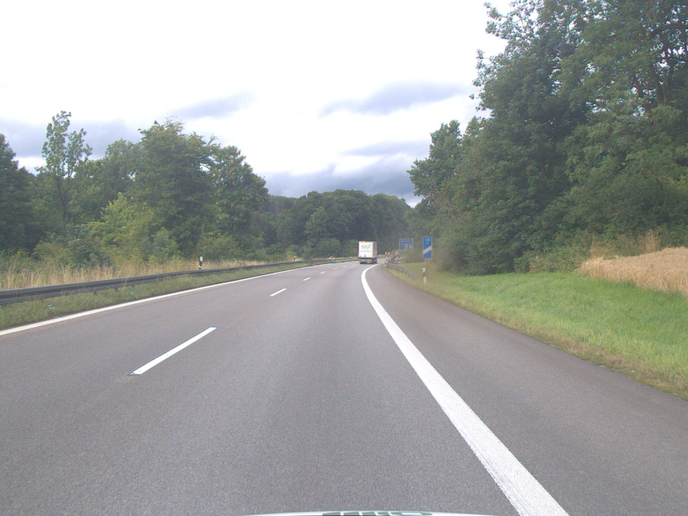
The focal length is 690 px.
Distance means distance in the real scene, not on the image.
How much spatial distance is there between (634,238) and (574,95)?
24.3 feet

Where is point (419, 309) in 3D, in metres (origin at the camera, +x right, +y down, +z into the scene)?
(2.25, 1.46, 20.52)

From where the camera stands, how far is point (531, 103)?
3681 cm

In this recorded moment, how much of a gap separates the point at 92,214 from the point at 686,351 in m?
76.9

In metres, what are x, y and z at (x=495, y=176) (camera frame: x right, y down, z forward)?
(9.24, -4.75, 42.30)

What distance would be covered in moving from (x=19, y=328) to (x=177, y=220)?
1296 inches

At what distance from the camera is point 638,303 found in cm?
1636

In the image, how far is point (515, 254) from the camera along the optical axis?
125 feet

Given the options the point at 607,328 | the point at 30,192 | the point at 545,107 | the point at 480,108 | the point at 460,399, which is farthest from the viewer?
the point at 30,192

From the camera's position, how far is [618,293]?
58.9 feet

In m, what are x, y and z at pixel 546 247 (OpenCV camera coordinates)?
(10.31, -0.53, 35.34)

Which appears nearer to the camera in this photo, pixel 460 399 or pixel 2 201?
pixel 460 399

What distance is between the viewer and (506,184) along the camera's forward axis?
38296 millimetres

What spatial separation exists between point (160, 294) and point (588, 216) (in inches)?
756

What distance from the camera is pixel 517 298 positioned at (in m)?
20.1

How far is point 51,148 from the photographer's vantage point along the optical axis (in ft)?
245

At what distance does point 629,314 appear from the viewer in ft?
46.9

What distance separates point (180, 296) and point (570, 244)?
64.3 ft

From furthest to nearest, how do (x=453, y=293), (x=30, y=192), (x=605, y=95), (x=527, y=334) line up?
(x=30, y=192), (x=605, y=95), (x=453, y=293), (x=527, y=334)

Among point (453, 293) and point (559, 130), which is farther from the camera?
point (559, 130)

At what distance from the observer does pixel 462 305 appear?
22.2 meters

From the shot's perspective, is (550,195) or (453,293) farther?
(550,195)

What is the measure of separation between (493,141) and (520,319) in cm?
2235
